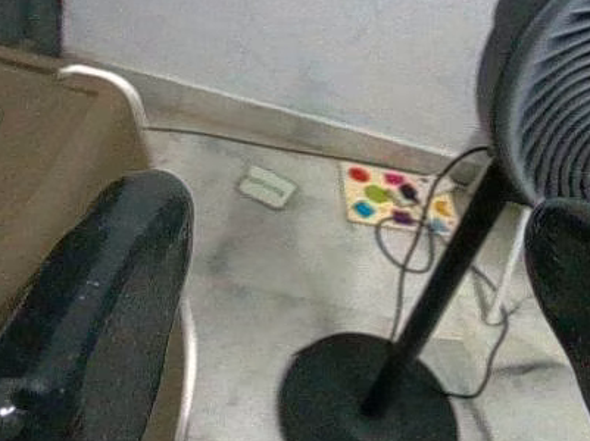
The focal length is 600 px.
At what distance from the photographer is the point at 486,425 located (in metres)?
0.984

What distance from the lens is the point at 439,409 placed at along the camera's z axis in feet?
3.162

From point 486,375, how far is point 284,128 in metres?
0.673

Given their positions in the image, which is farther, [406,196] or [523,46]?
[406,196]

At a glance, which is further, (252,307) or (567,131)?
(252,307)

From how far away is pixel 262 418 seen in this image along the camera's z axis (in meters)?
0.910

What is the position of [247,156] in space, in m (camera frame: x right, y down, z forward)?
(-0.102, -0.139, 1.313)

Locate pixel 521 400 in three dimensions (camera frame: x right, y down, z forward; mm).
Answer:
(389, 309, 1033)

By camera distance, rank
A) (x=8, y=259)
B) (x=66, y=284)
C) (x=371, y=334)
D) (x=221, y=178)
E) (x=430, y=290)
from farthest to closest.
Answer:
(x=221, y=178) → (x=371, y=334) → (x=430, y=290) → (x=8, y=259) → (x=66, y=284)

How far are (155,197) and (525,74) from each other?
0.411m

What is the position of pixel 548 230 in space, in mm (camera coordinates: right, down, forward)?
(41, 2, 97)

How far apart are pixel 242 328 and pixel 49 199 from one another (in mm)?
831

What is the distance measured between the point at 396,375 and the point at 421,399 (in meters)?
0.144

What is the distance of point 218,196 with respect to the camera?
1207 mm

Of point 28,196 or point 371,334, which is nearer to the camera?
point 28,196

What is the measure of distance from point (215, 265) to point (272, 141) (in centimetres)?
39.1

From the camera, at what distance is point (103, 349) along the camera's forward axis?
0.211 ft

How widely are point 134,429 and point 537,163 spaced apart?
468 millimetres

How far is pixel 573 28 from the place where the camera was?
1.349 ft

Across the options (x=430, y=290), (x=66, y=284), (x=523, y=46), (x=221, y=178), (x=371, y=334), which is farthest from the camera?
(x=221, y=178)

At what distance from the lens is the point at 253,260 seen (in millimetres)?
1111

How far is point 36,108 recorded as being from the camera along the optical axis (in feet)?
0.723

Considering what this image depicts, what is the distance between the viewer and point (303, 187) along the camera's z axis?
4.226ft
